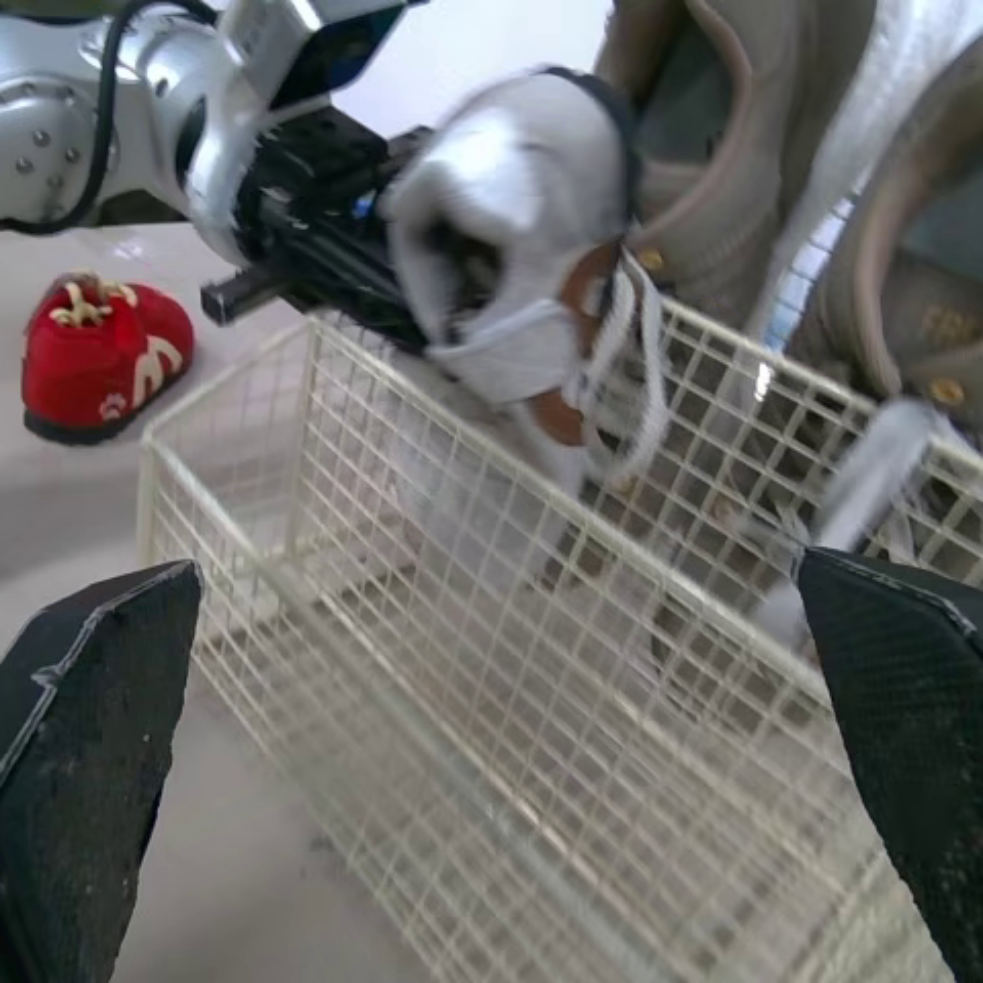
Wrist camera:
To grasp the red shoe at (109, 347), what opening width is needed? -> ~8.2 cm
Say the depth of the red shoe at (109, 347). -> ~41.1 cm
